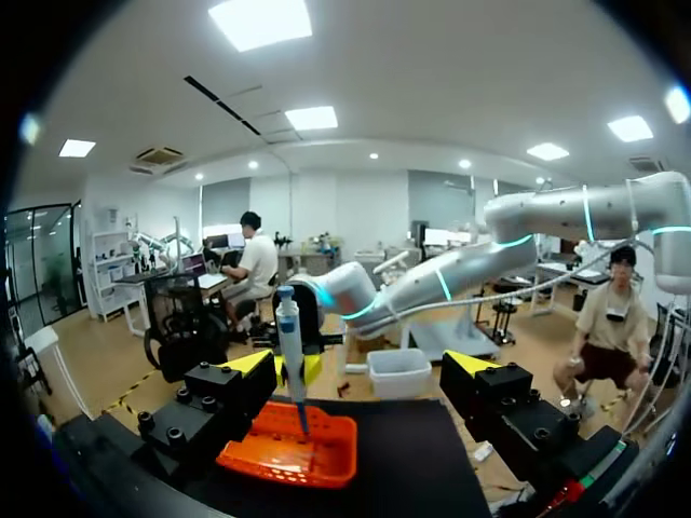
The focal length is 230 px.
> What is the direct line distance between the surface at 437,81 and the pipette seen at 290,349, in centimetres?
243.4 centimetres
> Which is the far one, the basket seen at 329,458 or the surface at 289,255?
The surface at 289,255 lies farther out.
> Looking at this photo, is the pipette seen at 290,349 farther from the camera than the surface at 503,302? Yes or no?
no
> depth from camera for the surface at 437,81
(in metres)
It's 1.528 metres away.
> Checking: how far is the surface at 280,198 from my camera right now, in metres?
Around 4.938 metres.
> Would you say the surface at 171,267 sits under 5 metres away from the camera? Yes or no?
yes
